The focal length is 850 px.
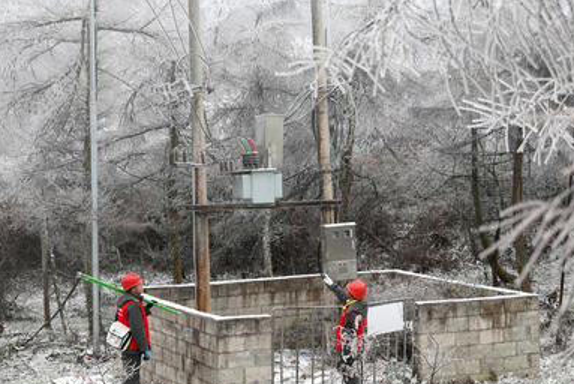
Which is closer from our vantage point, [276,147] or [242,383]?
[242,383]

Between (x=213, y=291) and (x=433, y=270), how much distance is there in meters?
10.7

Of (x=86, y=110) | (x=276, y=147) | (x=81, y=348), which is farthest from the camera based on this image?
(x=86, y=110)

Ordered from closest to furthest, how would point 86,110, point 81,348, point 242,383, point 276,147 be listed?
point 242,383 → point 276,147 → point 81,348 → point 86,110

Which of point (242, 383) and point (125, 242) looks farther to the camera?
point (125, 242)

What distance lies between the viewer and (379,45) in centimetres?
404

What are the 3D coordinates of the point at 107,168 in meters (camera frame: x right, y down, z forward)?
(-4.82, -0.63, 22.83)

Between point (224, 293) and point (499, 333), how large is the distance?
16.6 feet

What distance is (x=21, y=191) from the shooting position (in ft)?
67.3

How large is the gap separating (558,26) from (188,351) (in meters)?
8.80

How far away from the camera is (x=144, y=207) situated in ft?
76.7

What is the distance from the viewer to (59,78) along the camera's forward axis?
2017cm

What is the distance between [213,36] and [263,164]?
36.6 ft

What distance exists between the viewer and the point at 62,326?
1993cm

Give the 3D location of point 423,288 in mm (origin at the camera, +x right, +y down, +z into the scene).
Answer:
(2359, 1670, 14633)

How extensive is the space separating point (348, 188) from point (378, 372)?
919cm

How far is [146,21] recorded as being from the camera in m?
21.4

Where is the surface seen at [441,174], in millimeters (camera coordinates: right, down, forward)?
(4279, -479, 23368)

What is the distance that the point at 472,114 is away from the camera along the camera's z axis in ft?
65.8

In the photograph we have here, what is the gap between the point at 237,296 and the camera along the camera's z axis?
15.2 m

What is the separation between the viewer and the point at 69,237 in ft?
75.5

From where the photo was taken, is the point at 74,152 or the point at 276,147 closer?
the point at 276,147

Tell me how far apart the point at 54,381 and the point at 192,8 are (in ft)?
20.7
